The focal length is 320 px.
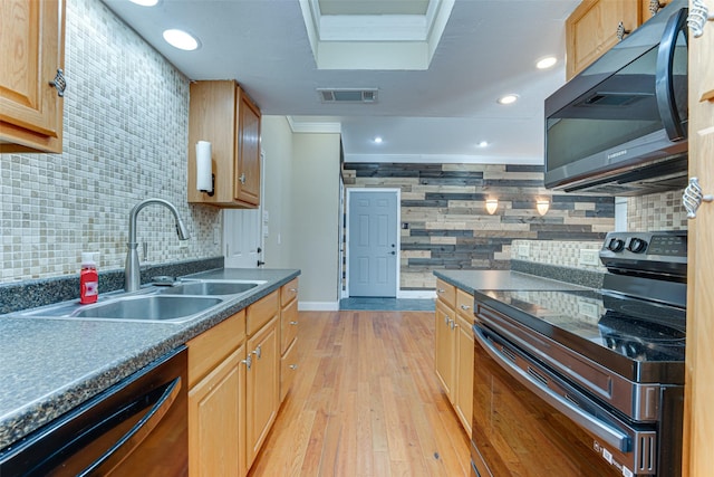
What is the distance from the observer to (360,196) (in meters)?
5.92

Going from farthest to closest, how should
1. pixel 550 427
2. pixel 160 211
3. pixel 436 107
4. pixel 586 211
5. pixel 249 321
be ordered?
pixel 586 211, pixel 436 107, pixel 160 211, pixel 249 321, pixel 550 427

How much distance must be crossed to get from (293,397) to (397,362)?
3.40ft

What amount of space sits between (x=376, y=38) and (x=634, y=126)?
154cm

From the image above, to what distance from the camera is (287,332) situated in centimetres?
206

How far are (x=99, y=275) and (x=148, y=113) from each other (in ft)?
2.91

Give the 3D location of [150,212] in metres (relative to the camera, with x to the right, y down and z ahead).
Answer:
(-1.11, -0.14, 1.71)

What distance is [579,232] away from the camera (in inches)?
232

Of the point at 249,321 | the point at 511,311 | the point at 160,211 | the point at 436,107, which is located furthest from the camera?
the point at 436,107

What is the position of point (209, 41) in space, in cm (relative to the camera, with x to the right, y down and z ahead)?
(-78, -103, 168)

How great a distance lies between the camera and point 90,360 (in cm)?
64

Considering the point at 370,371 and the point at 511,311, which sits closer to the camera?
the point at 511,311

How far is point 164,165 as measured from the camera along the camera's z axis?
71.5 inches

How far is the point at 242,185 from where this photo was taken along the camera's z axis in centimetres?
220

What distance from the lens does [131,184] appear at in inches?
60.6

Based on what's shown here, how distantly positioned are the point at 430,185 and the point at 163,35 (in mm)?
4839

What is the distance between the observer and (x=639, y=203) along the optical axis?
149 cm

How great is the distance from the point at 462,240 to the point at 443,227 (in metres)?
0.42

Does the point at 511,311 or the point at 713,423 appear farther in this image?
the point at 511,311

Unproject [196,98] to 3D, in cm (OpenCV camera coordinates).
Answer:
(-105, -91, 209)

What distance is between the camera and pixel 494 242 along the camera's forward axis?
5859 mm

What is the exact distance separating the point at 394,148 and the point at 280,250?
103 inches

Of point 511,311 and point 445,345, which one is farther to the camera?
point 445,345
